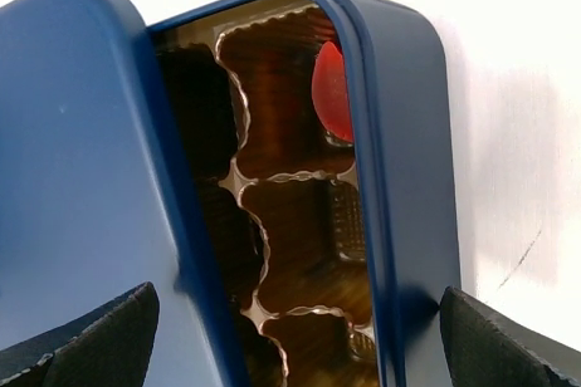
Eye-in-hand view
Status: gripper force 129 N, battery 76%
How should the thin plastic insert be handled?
Grip it gently by a divider or edge, since the thin plastic can bend or crack.
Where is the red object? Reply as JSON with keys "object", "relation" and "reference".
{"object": "red object", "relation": "in", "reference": "compartment of the brown insert"}
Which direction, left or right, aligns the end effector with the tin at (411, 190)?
right
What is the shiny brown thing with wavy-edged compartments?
A plastic divider tray
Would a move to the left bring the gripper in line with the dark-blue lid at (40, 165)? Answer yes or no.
yes
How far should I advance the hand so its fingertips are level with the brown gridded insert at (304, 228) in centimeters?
3.4 cm
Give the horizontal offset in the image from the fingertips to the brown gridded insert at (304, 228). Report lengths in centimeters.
0.2 cm right
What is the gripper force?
129 N
